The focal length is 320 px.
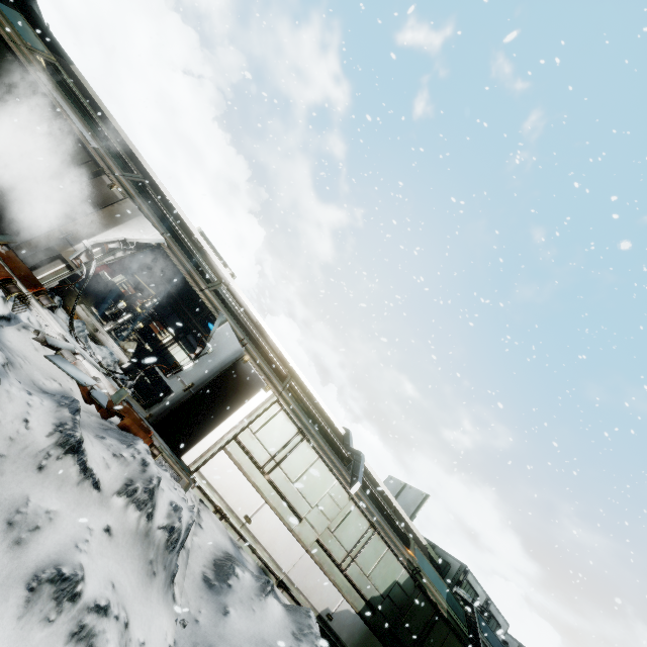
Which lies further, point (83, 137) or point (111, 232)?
point (83, 137)

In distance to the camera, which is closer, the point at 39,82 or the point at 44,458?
the point at 44,458

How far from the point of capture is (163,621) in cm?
414

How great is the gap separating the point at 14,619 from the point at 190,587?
121 inches

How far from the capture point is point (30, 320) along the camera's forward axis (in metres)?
6.02

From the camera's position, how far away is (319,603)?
858 cm

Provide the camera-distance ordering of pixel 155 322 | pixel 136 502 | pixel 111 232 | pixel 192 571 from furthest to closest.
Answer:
pixel 155 322
pixel 111 232
pixel 192 571
pixel 136 502

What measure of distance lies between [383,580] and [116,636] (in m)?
8.53

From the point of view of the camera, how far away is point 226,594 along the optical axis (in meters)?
5.46

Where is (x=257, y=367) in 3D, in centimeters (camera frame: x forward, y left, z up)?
(904, 185, -123)

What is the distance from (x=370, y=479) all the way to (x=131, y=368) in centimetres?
1046

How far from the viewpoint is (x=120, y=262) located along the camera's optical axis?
16.5m

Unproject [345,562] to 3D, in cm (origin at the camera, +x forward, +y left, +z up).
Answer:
(899, -60, -665)

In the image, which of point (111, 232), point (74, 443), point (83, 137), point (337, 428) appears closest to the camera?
point (74, 443)

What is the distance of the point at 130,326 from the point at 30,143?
7.74m

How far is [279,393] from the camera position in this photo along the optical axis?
9.27 m

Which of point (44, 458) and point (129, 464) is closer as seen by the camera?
point (44, 458)

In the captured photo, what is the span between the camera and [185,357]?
15719 millimetres

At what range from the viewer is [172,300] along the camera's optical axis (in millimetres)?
14844

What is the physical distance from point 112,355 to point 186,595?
553cm

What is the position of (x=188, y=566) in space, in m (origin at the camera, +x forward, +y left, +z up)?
(5.48, 2.29, -4.12)

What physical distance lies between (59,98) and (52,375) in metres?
7.22

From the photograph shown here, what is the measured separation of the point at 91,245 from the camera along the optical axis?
7.60 m
